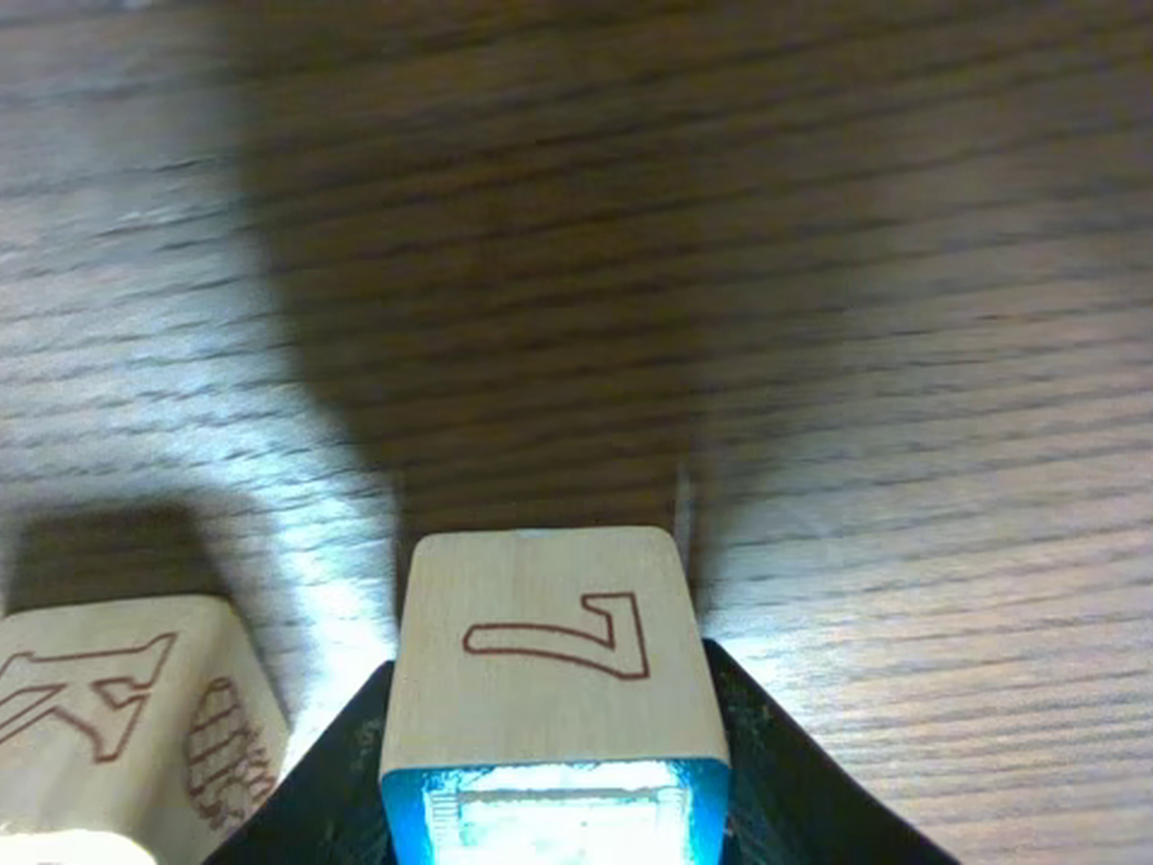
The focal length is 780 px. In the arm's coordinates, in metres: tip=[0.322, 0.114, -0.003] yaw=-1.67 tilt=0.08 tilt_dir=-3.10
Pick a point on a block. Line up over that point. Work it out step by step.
Block: at (94, 753)
Going straight down, the gripper lands at: (526, 663)
Gap right in the picture ≈ -0.043 m
Gap up in the picture ≈ 0.011 m, after correcting for the viewing angle (in raw pixels, the point is below the landing spot)
Picture right, in the arm's axes = (cos(yaw), sin(yaw)) = (cos(-1.67), sin(-1.67)) = (-0.099, -0.995)
Picture up, in the arm's axes = (-sin(yaw), cos(yaw)) = (0.995, -0.099)
Move = gap right × picture right + gap up × picture up = -0.043 × (-0.099, -0.995) + 0.011 × (0.995, -0.099) = (0.015, 0.042) m
Goal = tip + move = (0.322, 0.114) + (0.015, 0.042) = (0.337, 0.156) m
Length of the move = √(0.015² + 0.042²) = 0.045 m
Already lined up (within 0.02 m)? 0.045 ≥ 0.02, so no
